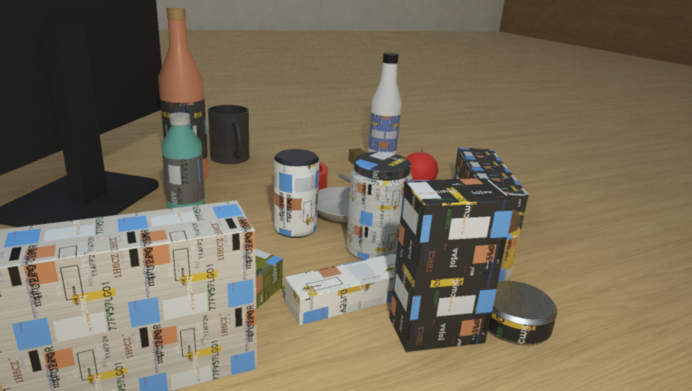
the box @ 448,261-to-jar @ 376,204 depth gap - 163 millimetres
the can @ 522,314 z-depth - 572 millimetres
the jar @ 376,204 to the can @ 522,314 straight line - 225 millimetres
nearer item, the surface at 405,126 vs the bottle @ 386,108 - The bottle @ 386,108
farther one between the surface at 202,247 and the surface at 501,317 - The surface at 501,317
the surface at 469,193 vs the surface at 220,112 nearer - The surface at 469,193
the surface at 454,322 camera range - 553 millimetres
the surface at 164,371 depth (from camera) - 475 millimetres
